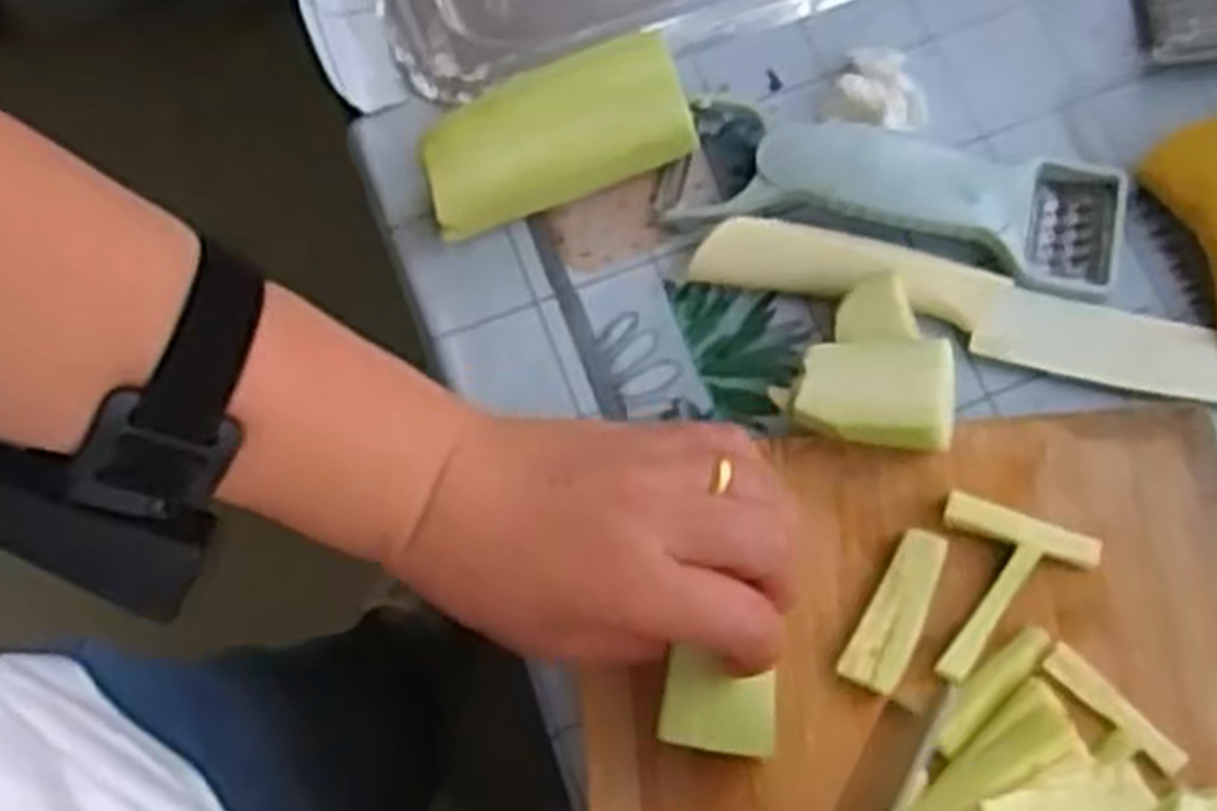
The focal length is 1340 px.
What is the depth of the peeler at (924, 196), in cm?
53.1
